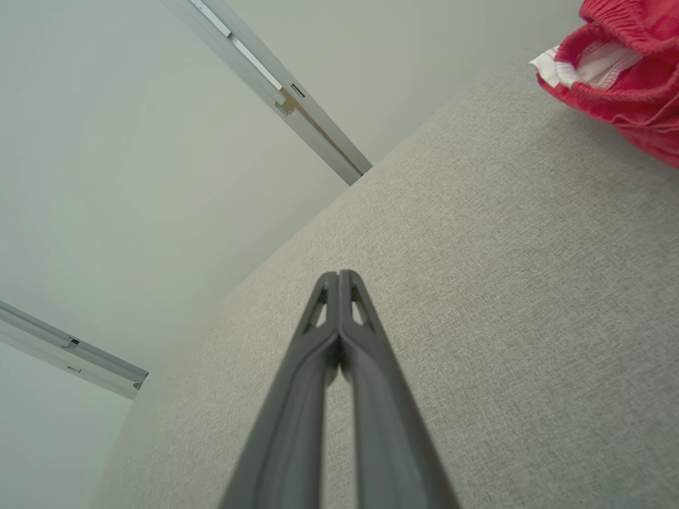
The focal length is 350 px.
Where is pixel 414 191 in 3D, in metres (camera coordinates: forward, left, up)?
(0.371, -0.080, 0.065)

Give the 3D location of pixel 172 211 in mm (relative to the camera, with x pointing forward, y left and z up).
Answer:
(841, 407, 105)

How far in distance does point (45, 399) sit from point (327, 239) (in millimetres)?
990

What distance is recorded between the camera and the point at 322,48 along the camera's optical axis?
2.211 ft

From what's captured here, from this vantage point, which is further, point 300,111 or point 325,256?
point 300,111

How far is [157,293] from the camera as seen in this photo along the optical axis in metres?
0.986

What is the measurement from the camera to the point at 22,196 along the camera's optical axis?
77.7 cm

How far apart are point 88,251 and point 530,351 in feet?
3.288

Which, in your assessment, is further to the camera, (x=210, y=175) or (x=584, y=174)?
(x=210, y=175)

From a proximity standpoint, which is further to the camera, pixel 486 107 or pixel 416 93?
pixel 416 93

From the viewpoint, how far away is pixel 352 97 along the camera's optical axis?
730 millimetres

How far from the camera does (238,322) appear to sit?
1.636ft

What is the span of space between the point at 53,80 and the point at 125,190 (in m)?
0.249

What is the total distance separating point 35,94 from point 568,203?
916 mm

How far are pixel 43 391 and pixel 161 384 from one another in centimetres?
61.8

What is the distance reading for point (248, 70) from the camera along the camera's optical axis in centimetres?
68.2

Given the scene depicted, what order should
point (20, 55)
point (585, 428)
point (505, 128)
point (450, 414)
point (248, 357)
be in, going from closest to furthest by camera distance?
point (585, 428) → point (450, 414) → point (505, 128) → point (248, 357) → point (20, 55)

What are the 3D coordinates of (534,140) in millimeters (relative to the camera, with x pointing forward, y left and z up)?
(292, -161, 94)

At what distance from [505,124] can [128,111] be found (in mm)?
715

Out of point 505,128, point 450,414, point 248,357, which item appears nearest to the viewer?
point 450,414

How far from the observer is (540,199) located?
0.254 meters

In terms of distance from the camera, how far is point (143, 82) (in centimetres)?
67.2

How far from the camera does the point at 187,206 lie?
32.93 inches
